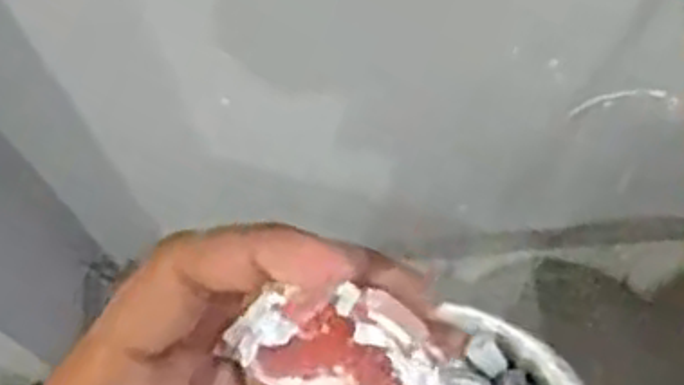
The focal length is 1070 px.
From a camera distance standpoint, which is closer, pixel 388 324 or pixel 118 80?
pixel 388 324

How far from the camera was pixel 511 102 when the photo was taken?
1066 mm

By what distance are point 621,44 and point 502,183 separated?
27.2 cm

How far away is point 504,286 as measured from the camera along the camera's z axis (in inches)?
57.40

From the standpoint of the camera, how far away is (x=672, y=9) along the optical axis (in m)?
0.91

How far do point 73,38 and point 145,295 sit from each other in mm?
678

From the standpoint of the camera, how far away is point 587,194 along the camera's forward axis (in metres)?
1.29

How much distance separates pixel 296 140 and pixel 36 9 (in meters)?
0.30

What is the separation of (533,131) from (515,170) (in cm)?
8.4

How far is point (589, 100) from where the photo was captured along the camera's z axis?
106.1 centimetres

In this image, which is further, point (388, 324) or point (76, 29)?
point (76, 29)

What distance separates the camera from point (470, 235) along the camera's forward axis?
1299 millimetres

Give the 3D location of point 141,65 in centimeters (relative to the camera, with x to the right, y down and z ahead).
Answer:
(-17.4, -11.0, 94.3)

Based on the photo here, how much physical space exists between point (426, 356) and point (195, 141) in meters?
0.76

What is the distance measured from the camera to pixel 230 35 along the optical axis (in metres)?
0.91

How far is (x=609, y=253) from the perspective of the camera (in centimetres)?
148.6

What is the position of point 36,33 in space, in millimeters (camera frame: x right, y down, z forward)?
(-257, -135, 923)

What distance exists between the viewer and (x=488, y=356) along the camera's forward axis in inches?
41.98

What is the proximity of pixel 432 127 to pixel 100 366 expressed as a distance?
85.2 cm

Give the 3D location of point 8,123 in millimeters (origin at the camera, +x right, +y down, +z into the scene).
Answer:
(-295, -61, 969)
